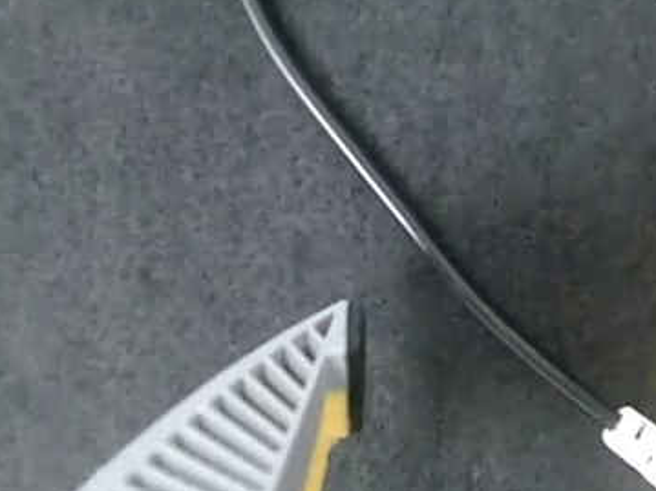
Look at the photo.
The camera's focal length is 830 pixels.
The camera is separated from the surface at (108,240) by 5.8 in.
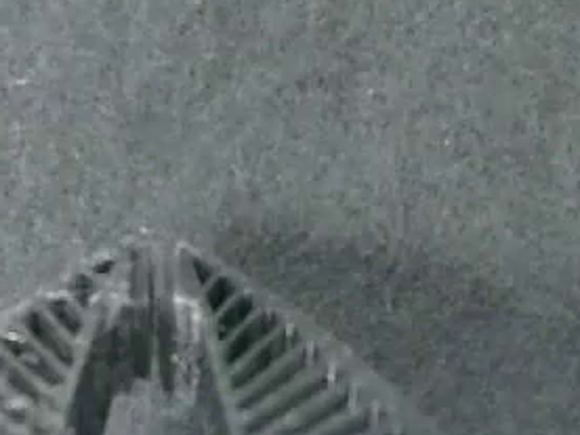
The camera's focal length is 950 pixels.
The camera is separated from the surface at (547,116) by 5.6 in.
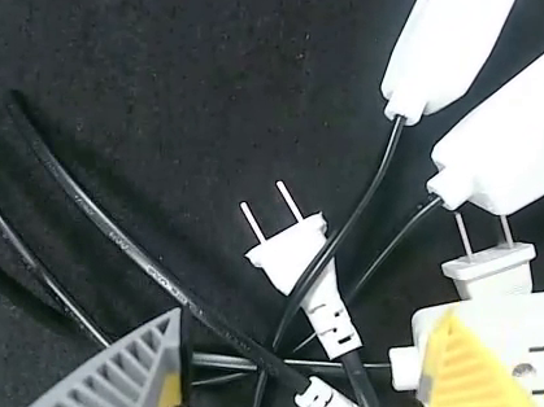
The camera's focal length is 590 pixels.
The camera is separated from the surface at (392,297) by 7.1 in.
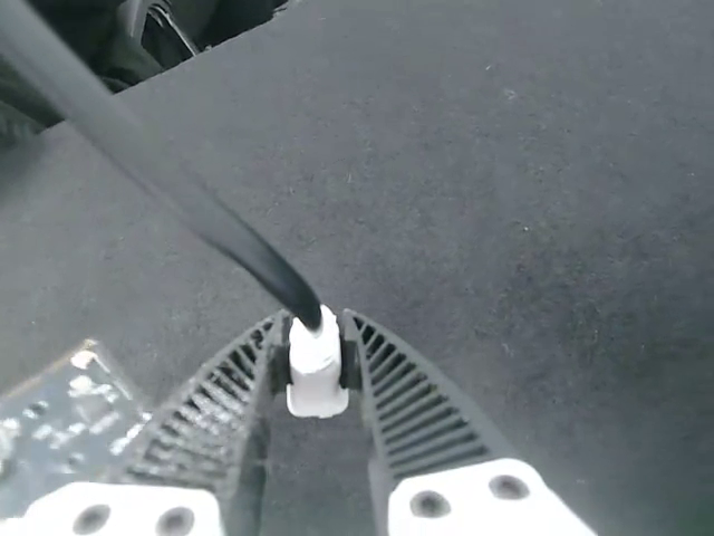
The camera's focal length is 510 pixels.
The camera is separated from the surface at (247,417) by 3.7 in.
